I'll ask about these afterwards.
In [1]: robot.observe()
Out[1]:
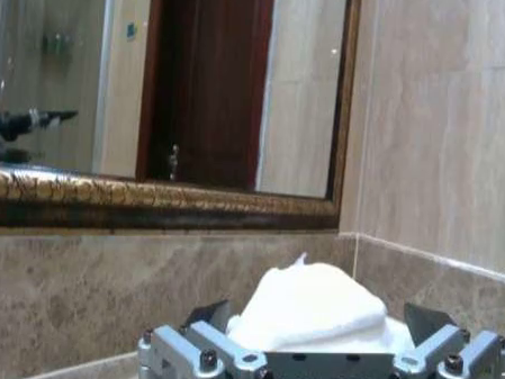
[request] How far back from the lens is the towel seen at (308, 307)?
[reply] 49 cm
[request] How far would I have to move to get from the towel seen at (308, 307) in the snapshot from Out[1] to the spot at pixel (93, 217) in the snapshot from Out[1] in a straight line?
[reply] 28 cm
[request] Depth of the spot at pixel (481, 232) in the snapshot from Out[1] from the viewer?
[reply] 62 cm
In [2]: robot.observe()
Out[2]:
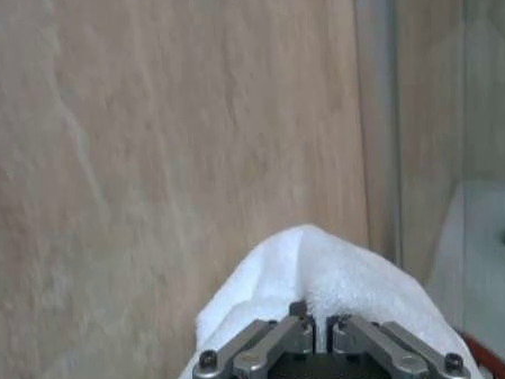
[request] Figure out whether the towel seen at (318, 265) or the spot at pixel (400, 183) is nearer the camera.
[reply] the towel seen at (318, 265)
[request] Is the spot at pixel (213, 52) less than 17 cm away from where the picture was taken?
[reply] nope
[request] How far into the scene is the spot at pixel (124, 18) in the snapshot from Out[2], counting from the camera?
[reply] 20 cm
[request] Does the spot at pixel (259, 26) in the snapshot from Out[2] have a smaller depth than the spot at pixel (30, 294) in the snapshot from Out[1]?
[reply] yep
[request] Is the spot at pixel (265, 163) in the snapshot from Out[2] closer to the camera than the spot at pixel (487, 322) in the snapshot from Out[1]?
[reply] yep
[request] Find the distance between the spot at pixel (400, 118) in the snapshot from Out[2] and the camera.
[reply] 43 cm
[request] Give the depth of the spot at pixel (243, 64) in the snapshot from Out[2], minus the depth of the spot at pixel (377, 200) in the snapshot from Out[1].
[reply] -51 cm
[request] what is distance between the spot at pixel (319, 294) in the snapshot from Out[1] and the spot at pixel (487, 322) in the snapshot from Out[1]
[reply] 32 cm
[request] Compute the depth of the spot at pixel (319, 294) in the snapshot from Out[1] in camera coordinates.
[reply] 51 cm
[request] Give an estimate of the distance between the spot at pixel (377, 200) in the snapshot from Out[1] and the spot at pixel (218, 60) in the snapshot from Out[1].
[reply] 81 cm
